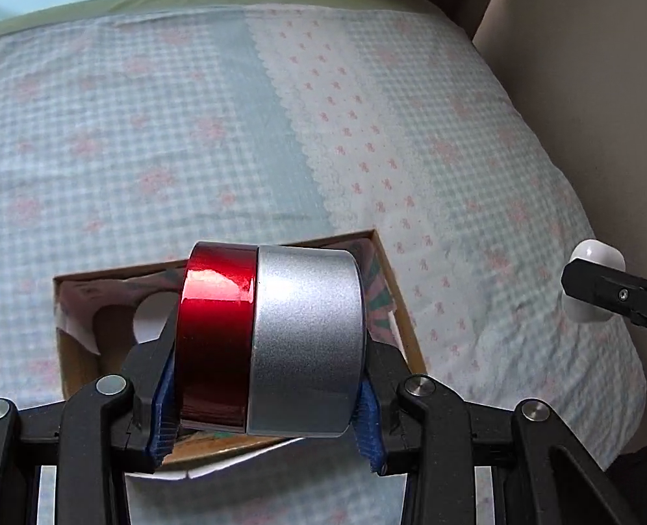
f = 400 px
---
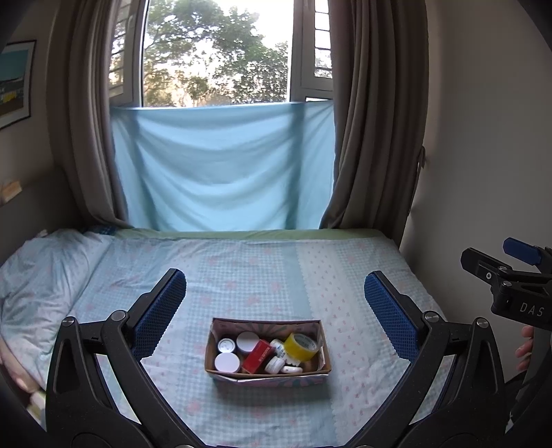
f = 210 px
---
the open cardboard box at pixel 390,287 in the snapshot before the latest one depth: 39 cm
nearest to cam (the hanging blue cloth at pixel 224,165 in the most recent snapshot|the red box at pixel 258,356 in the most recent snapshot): The red box
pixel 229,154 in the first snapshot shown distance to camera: 48 cm
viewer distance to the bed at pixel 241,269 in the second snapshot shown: 83 cm
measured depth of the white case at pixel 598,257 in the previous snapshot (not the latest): 17 cm
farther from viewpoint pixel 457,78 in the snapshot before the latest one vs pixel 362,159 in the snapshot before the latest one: Pixel 457,78 in the snapshot before the latest one
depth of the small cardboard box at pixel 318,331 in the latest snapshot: 53 cm
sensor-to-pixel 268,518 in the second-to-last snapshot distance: 35 cm
